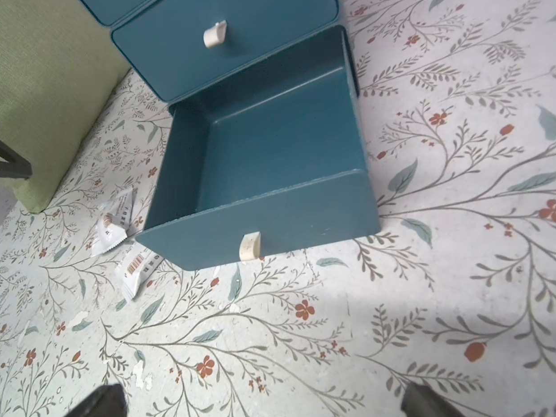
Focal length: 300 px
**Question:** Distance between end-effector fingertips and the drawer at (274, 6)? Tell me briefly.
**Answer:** Measured from the fingertips, the drawer at (274, 6) is 0.258 m away.

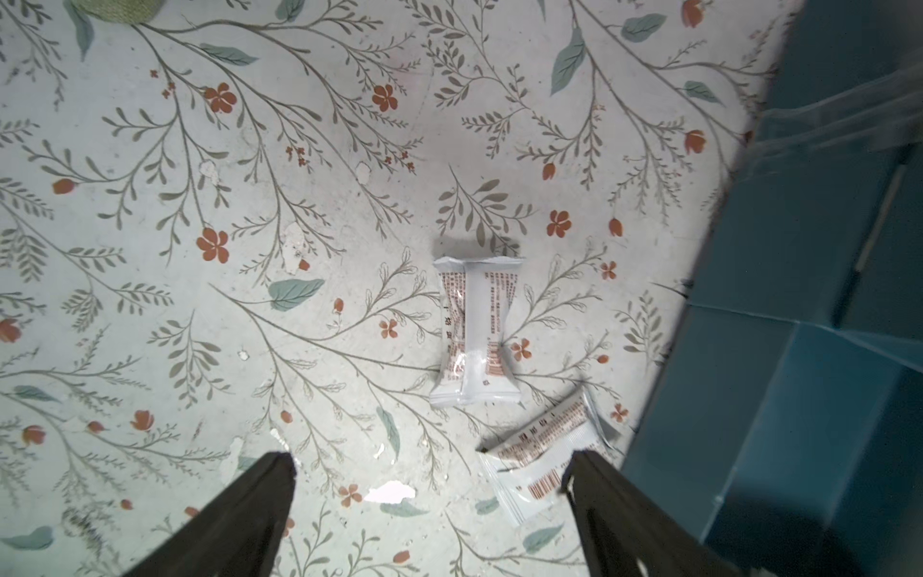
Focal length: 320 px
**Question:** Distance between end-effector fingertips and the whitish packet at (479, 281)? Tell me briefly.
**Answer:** Measured from the fingertips, the whitish packet at (479, 281) is 0.109 m away.

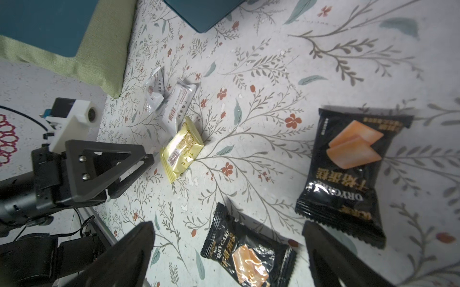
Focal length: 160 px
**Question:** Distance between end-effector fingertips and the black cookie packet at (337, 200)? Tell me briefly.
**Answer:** Measured from the fingertips, the black cookie packet at (337, 200) is 0.079 m away.

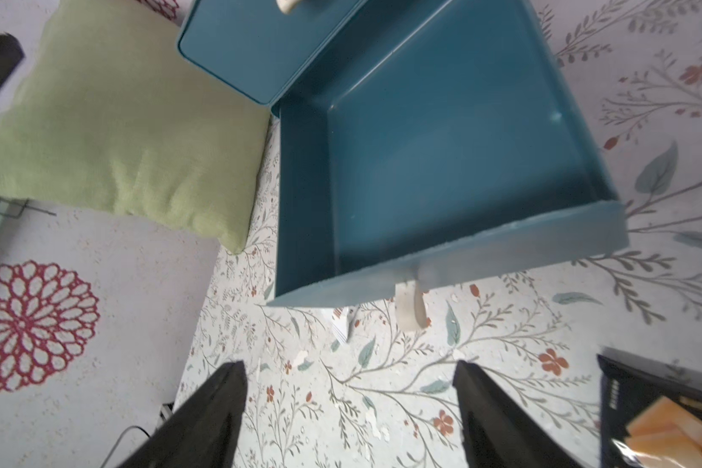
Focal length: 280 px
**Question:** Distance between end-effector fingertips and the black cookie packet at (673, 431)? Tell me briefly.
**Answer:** Measured from the fingertips, the black cookie packet at (673, 431) is 0.155 m away.

